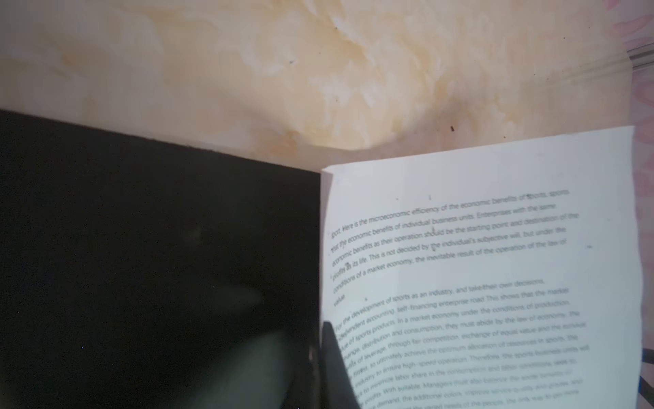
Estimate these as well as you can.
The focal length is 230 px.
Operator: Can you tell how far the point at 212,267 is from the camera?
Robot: I'd estimate 8.9cm.
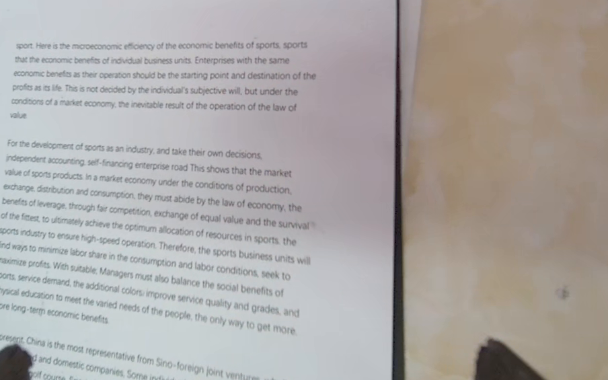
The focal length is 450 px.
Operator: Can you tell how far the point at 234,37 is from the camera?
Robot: I'd estimate 19.0cm.
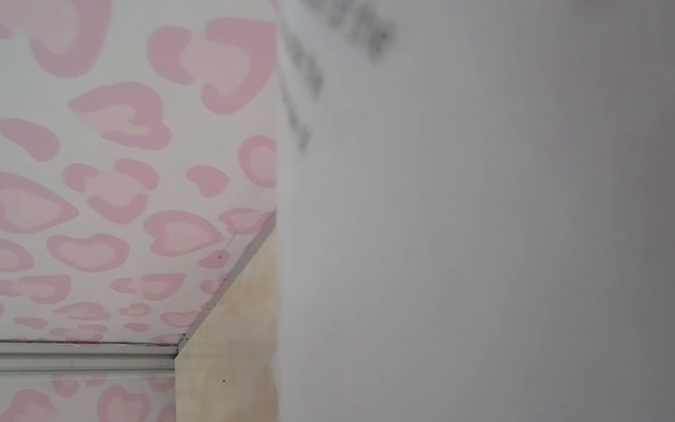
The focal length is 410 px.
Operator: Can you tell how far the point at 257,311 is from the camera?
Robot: I'd estimate 33.2cm.
